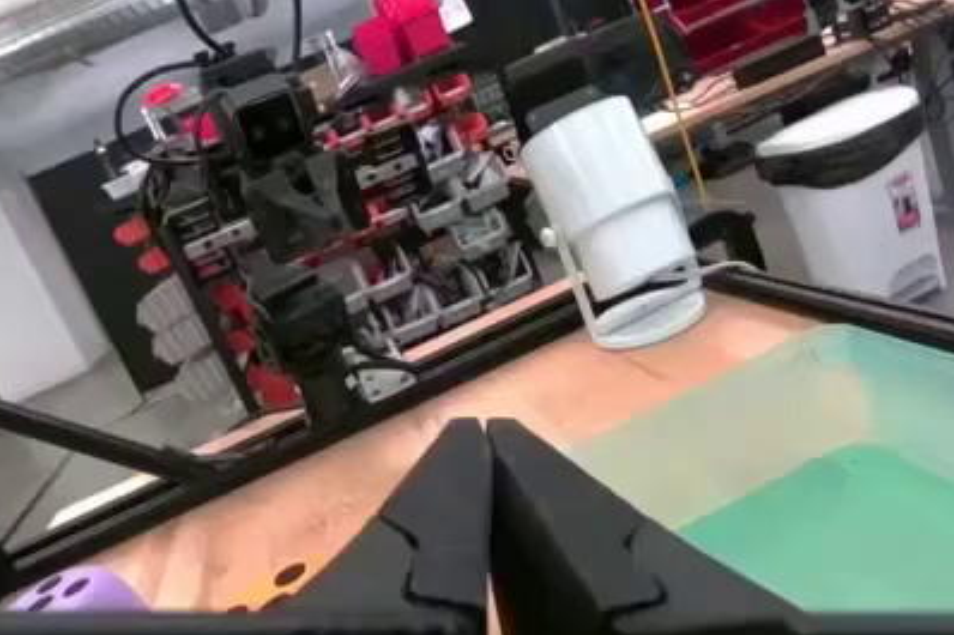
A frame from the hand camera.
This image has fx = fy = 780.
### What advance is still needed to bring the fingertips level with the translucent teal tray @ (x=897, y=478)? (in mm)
231 millimeters.

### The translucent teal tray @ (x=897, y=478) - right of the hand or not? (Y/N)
Y.

